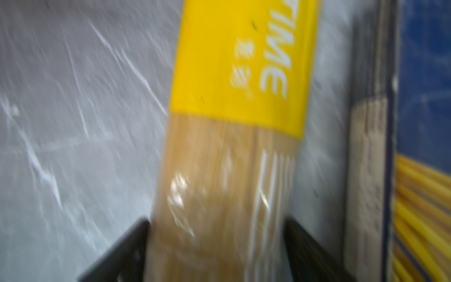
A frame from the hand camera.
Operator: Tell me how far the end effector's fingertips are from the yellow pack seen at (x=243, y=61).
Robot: around 9 centimetres
